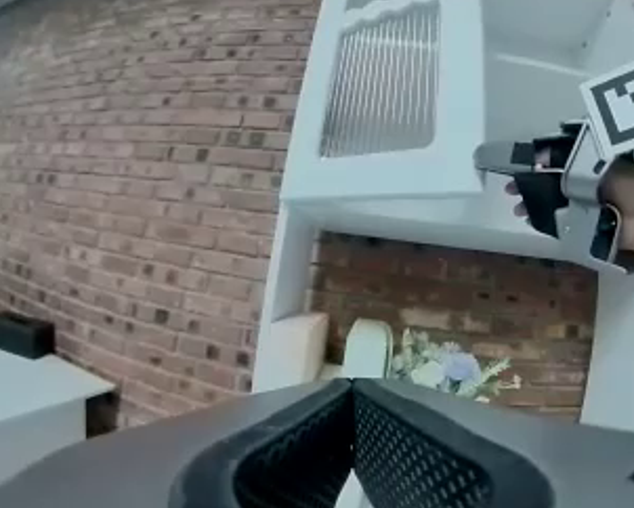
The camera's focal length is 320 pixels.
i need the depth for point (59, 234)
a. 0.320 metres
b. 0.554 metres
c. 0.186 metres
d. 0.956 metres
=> d.
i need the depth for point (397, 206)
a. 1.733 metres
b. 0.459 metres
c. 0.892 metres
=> b.
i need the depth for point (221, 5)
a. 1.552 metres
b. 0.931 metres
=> b.
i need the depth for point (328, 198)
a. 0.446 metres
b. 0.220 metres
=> a.
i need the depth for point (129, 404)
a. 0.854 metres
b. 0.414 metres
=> a.
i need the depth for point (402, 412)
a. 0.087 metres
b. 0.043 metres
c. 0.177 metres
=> a.
